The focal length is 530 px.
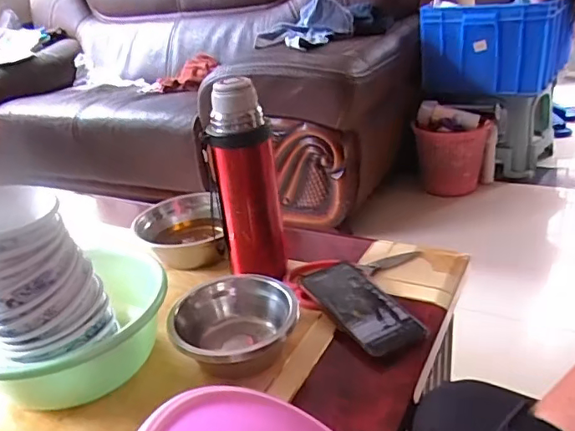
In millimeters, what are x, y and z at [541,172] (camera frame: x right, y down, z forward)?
(1005, -170, 2138)

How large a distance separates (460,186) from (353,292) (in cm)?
152.6

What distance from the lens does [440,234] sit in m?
2.055

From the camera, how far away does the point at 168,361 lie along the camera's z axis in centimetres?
58.9

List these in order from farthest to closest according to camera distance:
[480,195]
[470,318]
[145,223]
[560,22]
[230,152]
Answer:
1. [480,195]
2. [560,22]
3. [470,318]
4. [145,223]
5. [230,152]

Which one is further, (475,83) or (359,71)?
(475,83)

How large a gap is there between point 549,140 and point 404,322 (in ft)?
6.387

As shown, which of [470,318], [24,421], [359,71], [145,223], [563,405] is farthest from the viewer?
[359,71]

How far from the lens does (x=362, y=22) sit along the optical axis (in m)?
1.991

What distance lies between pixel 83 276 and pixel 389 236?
1.635 m

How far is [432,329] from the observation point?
1.961ft

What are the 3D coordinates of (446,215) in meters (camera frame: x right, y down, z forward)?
(0.602, -0.002, 2.033)

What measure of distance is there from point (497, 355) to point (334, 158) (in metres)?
0.724

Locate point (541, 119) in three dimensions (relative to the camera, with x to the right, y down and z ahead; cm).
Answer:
(101.9, -38.4, 216.8)

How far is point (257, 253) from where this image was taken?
2.330ft

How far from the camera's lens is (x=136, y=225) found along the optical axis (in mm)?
787

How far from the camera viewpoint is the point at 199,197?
86.5 cm

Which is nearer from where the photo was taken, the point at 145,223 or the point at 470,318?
the point at 145,223

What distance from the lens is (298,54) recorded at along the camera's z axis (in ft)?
5.644

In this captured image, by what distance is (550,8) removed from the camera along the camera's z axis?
5.864 ft

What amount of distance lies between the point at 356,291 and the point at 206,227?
29.6 centimetres

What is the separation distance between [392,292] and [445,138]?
141.1 centimetres

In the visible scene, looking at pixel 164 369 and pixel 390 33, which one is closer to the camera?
pixel 164 369
